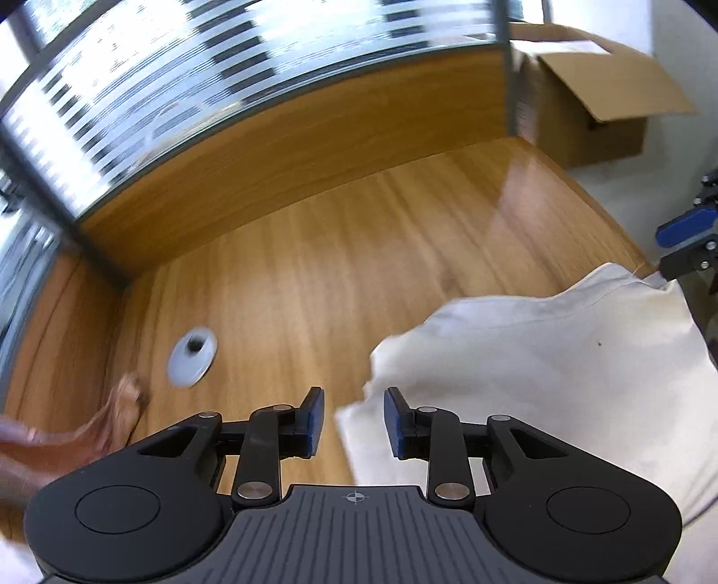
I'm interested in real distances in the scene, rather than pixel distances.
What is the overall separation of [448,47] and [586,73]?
20.1cm

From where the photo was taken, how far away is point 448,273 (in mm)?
282

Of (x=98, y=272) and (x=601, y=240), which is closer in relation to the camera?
(x=601, y=240)

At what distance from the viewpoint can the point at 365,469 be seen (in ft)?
0.69

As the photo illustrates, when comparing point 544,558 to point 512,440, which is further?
point 512,440

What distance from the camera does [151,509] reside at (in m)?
0.05

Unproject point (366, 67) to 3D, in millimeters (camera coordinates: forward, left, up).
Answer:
(289, -13, 256)

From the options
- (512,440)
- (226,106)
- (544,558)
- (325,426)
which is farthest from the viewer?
(226,106)

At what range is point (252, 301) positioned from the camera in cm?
33.1

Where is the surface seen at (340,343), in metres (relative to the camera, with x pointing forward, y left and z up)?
(0.274, 0.011, -0.029)

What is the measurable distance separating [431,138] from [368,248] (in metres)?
0.18

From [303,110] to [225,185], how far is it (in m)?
0.13

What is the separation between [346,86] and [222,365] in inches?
12.43

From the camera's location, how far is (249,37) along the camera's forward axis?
24.2cm

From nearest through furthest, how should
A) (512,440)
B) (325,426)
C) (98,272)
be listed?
(512,440), (325,426), (98,272)

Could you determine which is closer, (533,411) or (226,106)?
(533,411)

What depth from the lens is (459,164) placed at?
0.36 m

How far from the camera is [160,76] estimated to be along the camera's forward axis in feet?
0.80

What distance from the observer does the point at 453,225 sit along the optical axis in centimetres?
31.2

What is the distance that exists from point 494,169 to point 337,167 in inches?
7.42

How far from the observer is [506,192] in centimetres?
31.8

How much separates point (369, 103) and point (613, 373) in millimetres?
353

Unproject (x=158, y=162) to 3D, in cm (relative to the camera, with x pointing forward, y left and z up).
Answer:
(31.6, 23.0, 17.1)
